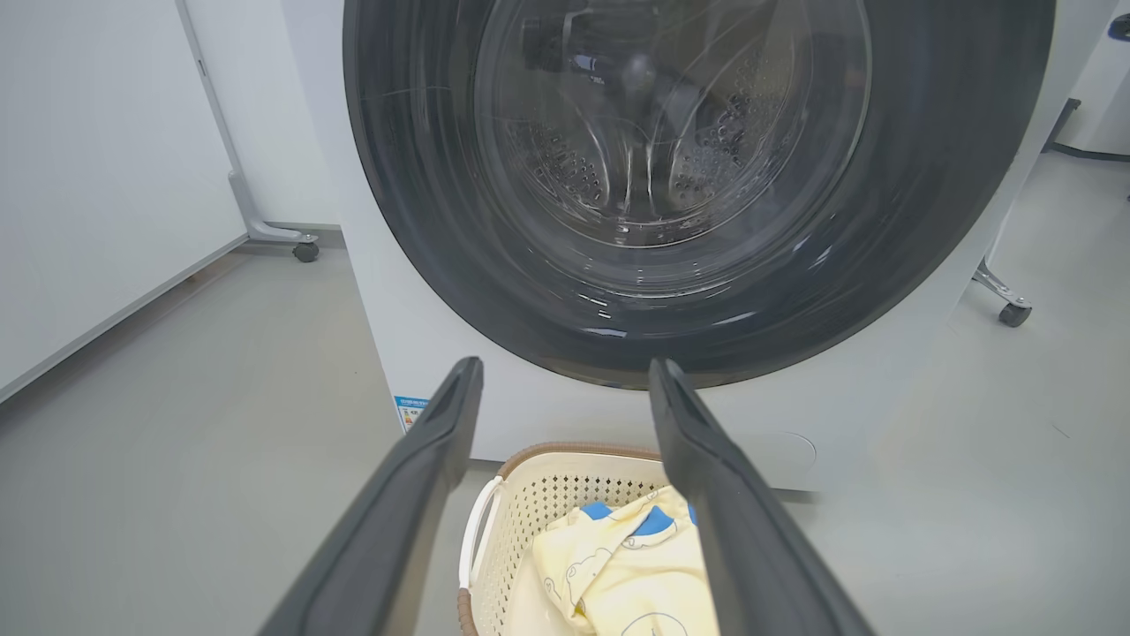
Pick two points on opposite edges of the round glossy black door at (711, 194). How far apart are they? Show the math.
Physical span ≈ 44.7 cm
Edge pixels: (373, 194), (991, 194)
Span in the image = 991 − 373 = 618 px
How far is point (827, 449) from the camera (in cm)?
49.3
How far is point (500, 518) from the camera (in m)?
0.424
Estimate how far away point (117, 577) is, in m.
0.471
